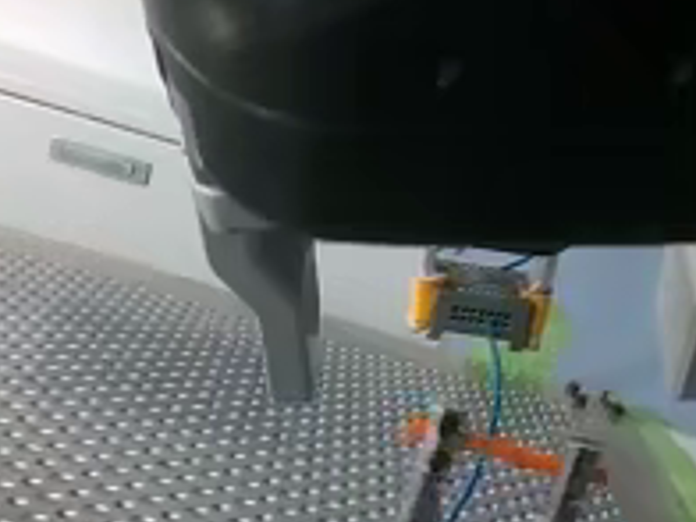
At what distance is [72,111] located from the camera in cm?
123.4

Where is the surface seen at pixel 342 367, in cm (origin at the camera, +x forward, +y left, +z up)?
(73.4, 0.4, -7.3)

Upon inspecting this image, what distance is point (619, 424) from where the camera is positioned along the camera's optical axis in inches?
31.24

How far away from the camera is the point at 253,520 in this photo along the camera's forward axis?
48.7cm

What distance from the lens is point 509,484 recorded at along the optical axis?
2.011ft

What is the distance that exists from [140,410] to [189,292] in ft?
0.78

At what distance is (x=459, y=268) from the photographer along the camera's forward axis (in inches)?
18.84

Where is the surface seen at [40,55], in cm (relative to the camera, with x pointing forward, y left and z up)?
(123.2, 33.7, 22.5)

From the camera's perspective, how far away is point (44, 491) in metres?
0.46

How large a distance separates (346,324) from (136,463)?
13.58 inches

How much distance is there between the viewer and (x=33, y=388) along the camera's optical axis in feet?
1.84

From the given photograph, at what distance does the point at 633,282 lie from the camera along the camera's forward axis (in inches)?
41.14

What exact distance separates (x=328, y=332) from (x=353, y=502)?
11.09 inches

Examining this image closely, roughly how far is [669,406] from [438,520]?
0.76 metres

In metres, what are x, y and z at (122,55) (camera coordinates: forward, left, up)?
(1.223, 0.247, 0.225)

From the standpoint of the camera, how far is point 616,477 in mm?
678
